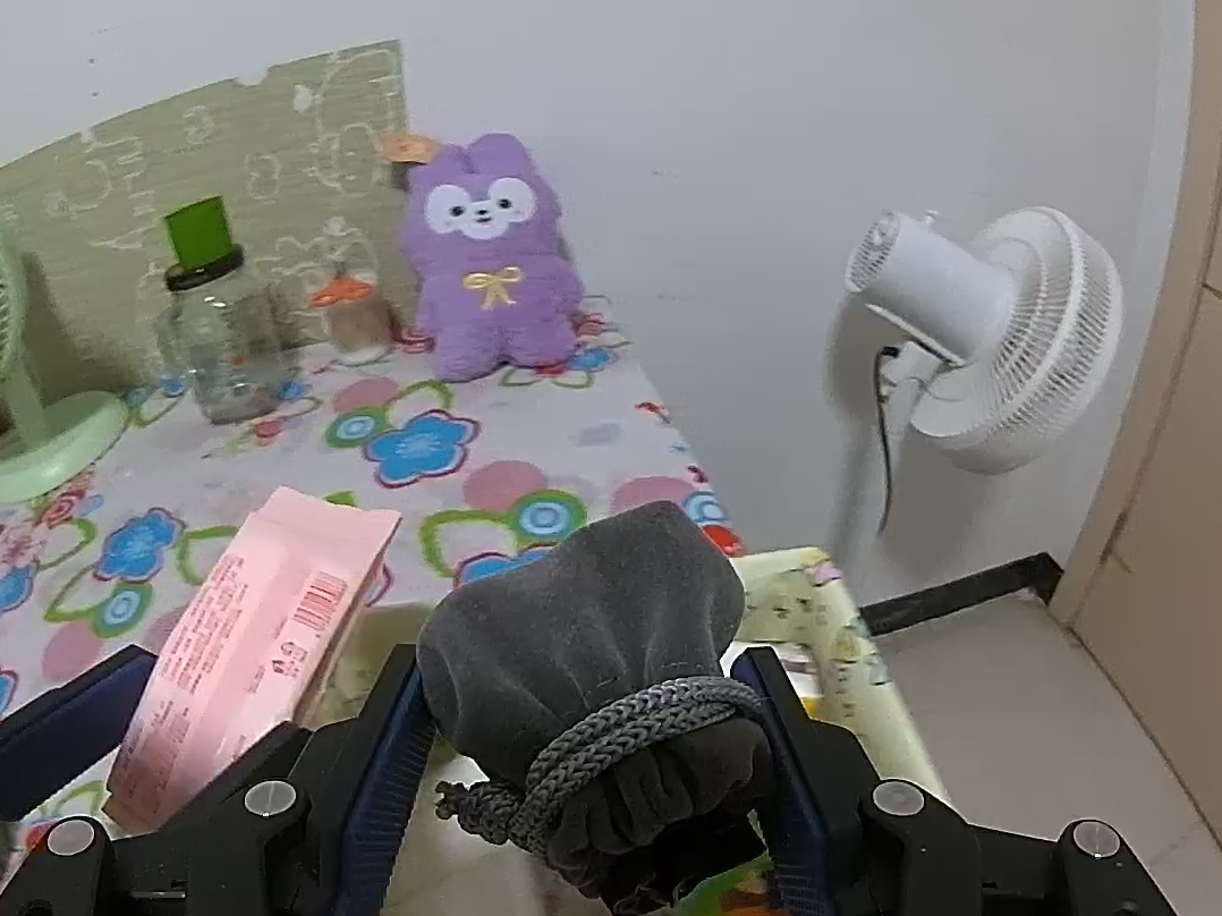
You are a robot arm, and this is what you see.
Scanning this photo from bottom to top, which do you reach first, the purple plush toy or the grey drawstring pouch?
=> the grey drawstring pouch
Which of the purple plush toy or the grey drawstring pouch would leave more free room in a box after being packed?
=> the grey drawstring pouch
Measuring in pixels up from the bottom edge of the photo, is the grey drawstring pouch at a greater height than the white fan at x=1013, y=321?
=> no
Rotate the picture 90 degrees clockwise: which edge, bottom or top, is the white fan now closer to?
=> bottom
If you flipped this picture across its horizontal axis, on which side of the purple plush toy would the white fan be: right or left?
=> right
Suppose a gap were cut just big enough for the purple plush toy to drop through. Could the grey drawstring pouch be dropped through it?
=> yes
